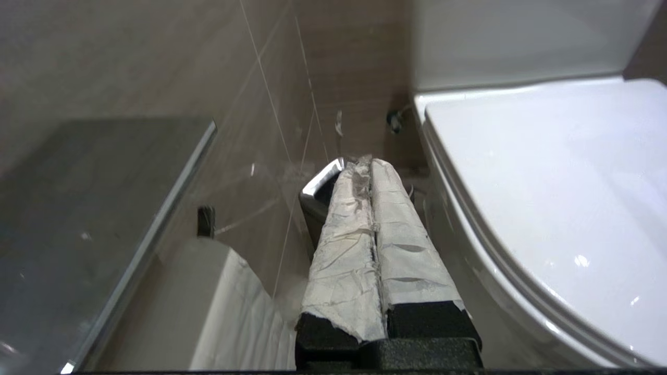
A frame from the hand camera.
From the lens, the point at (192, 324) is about 21.8 centimetres away.
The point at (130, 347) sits 20.4 centimetres from the camera.
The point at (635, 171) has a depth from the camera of 44.8 centimetres.
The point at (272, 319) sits 32.9 centimetres from the camera.
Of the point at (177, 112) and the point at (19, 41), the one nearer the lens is the point at (19, 41).
